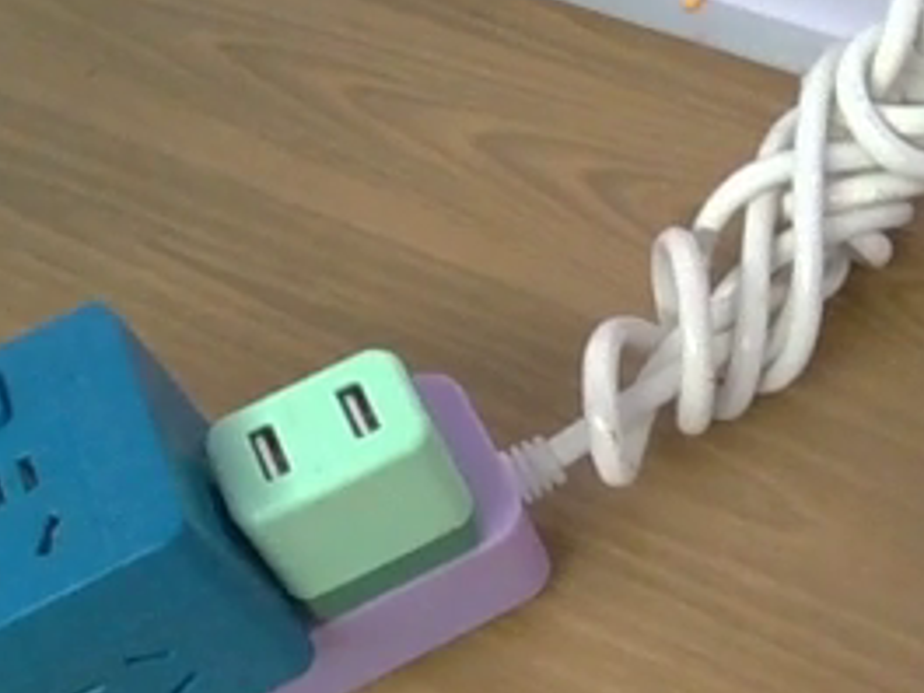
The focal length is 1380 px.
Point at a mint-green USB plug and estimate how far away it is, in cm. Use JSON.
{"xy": [334, 470], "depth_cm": 24.8}
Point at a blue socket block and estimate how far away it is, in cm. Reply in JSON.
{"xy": [64, 600], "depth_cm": 22.5}
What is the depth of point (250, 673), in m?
0.27
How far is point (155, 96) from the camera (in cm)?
41.0
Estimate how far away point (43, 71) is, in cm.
41.8
